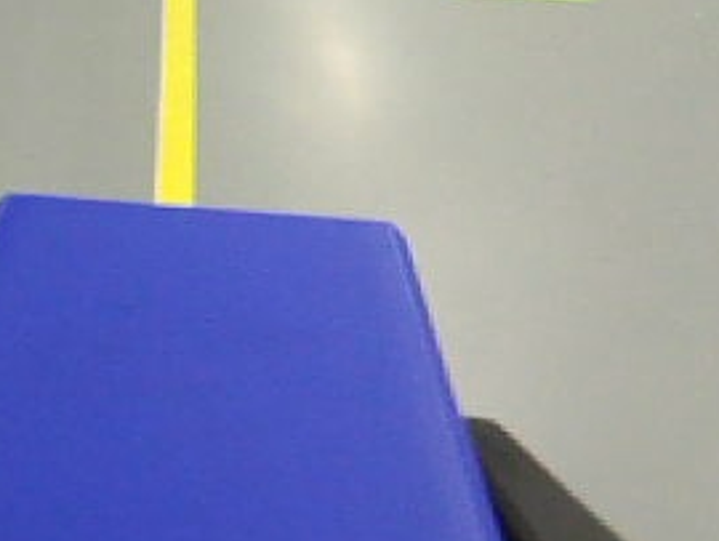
1. Please identify which of the point at (640,291) and the point at (179,51) is nearest the camera.
the point at (640,291)
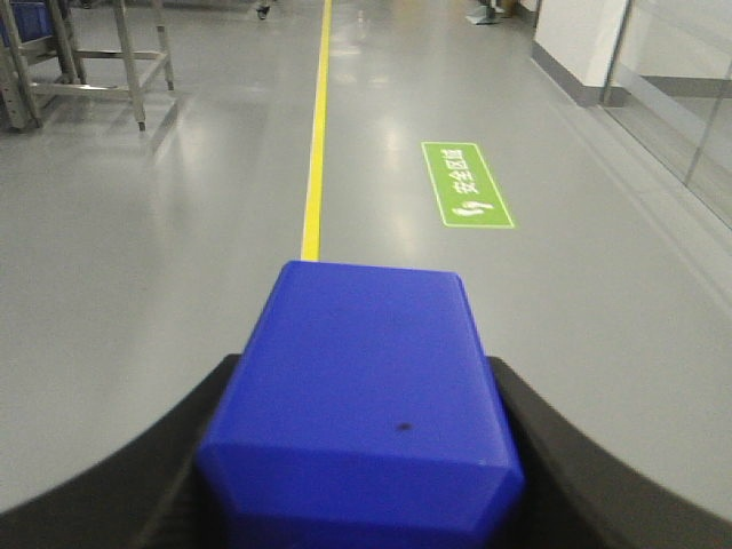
2. Please identify which of the point at (631,49) and the point at (304,249) is nearest the camera.
the point at (304,249)
